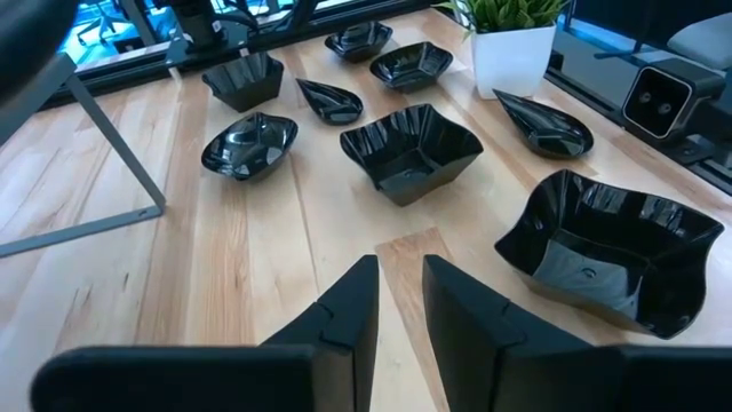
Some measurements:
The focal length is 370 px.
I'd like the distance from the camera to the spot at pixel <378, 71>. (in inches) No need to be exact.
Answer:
Around 16 in.
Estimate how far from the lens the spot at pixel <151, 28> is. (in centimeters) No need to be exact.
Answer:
Around 163 cm.
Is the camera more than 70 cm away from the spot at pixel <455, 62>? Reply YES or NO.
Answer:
NO
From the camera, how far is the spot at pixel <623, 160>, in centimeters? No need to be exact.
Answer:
Looks like 28 cm.
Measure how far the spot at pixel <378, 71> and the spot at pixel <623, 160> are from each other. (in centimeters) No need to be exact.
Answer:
~25 cm
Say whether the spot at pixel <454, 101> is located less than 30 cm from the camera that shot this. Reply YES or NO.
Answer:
NO
